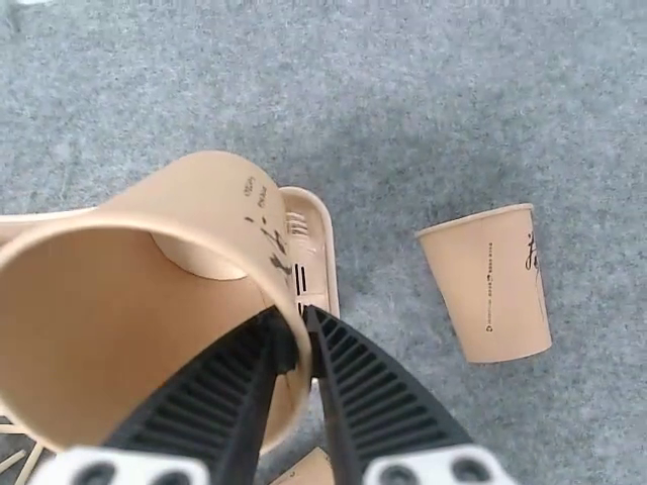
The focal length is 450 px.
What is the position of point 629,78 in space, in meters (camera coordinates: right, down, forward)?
(0.225, -0.126, 0.348)

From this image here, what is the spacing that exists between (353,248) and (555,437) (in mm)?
184

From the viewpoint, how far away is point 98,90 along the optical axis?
1.200 ft

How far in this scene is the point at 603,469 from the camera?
0.30 m

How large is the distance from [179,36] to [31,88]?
0.414ft

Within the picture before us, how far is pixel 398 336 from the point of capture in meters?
0.32

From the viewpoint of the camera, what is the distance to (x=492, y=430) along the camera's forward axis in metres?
0.30

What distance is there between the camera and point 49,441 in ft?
0.39

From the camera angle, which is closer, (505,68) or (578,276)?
(578,276)

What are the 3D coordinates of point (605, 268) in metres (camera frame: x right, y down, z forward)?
(0.190, 0.018, 0.321)

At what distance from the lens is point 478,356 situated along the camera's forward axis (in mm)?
273

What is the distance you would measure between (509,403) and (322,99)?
0.846 ft

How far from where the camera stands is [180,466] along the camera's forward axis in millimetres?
74

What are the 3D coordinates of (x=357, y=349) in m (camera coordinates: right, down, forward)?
(0.006, 0.026, 0.112)

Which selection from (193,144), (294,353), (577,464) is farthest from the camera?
(193,144)

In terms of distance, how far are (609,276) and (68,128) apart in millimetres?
419

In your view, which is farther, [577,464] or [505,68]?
[505,68]

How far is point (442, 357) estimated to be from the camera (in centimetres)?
31.4

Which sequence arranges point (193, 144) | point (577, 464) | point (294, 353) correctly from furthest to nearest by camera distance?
1. point (193, 144)
2. point (577, 464)
3. point (294, 353)

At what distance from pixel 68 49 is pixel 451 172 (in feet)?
1.07

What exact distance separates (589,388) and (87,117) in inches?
16.50

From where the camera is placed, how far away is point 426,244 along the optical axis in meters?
0.29

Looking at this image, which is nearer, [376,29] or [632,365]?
[632,365]
